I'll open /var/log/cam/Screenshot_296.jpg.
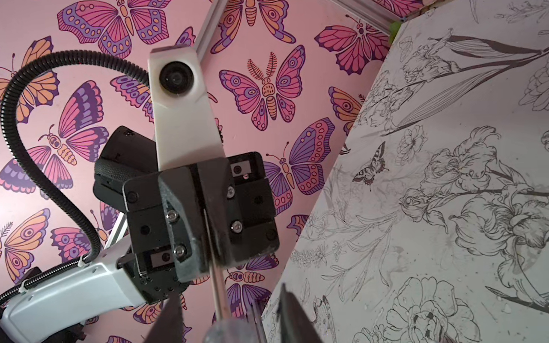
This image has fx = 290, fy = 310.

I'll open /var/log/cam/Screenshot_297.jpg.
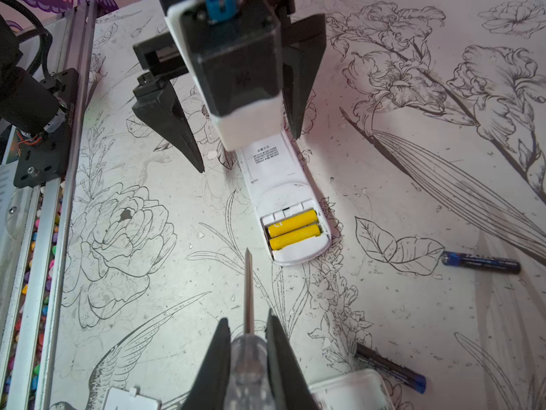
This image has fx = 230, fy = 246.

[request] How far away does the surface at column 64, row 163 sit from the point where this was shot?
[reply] 271 mm
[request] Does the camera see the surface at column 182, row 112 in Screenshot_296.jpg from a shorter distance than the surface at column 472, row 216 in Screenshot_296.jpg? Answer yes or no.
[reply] Yes
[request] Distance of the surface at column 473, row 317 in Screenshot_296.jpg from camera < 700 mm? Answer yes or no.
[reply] Yes
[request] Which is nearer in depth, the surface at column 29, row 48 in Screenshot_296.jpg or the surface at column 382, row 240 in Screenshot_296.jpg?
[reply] The surface at column 382, row 240 in Screenshot_296.jpg
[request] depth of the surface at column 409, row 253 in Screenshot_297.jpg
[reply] 198 mm
